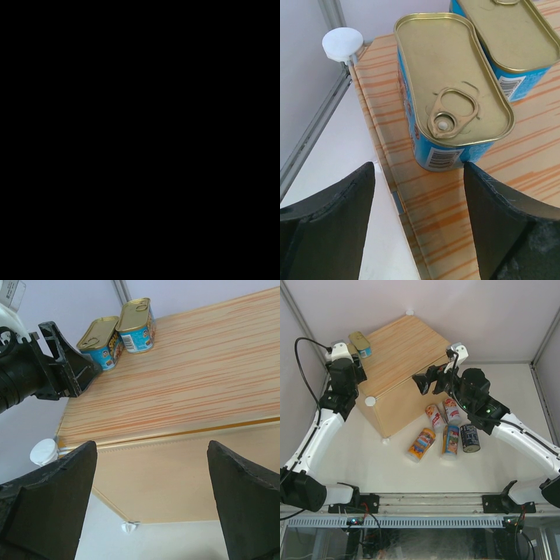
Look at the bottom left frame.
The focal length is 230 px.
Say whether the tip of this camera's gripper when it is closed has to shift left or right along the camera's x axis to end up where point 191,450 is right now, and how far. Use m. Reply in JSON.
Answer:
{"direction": "right", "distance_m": 0.055}

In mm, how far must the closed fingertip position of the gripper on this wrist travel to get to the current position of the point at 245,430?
139

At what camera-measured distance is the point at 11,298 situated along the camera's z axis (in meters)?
0.267

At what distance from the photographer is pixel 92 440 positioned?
0.291 m

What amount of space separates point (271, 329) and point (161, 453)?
0.247 metres

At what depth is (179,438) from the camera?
0.848 feet

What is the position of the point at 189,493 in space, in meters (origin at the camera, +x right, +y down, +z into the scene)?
(0.082, 0.120, 0.367)

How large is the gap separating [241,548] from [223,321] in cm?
37.8

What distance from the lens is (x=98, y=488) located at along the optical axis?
0.372m

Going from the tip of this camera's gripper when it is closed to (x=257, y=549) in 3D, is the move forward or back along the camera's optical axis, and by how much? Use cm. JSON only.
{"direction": "back", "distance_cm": 7.1}

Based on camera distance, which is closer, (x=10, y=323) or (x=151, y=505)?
(x=10, y=323)

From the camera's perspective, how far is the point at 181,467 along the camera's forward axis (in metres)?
0.305

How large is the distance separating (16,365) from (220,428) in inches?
9.90

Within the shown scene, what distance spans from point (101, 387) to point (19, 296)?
0.154 metres

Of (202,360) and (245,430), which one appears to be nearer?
(245,430)

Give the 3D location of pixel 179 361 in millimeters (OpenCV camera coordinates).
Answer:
(60, -89, 346)

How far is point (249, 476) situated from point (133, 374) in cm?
30.1

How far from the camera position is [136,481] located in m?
0.345

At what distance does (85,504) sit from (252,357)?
283mm

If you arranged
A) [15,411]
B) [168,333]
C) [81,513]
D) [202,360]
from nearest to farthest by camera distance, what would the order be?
[81,513], [202,360], [168,333], [15,411]

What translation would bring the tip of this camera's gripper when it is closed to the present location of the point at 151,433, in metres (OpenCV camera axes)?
(0.006, -0.001, 0.118)

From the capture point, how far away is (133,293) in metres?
0.727

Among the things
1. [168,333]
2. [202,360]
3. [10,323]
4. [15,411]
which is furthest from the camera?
[15,411]

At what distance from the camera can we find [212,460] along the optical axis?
13.3cm

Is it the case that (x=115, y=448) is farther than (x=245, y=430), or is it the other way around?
(x=115, y=448)

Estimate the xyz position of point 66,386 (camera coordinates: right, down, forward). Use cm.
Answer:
(-10.0, -4.6, 32.0)

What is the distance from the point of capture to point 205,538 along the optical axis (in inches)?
17.74
